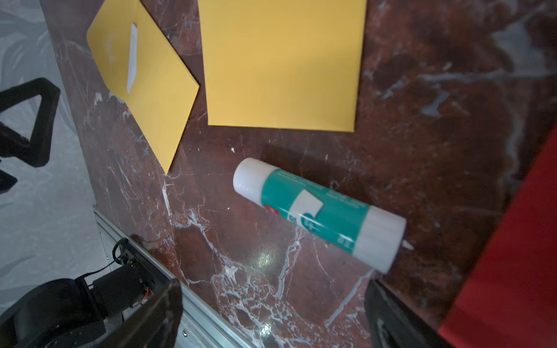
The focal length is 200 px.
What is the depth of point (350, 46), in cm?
8.6
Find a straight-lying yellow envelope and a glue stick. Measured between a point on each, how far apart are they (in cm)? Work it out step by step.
Straight-lying yellow envelope: pixel (280, 60), depth ≈ 10.7 cm
Glue stick: pixel (318, 213), depth ≈ 8.9 cm
Difference across the image ≈ 7.7 cm
Depth difference = 10.7 - 8.9 = 1.8 cm
Total distance = √(difference across the image² + depth difference²) = √(7.7² + 1.8²) = 7.9 cm
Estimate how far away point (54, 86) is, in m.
0.190
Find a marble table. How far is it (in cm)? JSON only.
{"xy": [240, 279], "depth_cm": 18.1}
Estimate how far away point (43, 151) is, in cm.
19.6
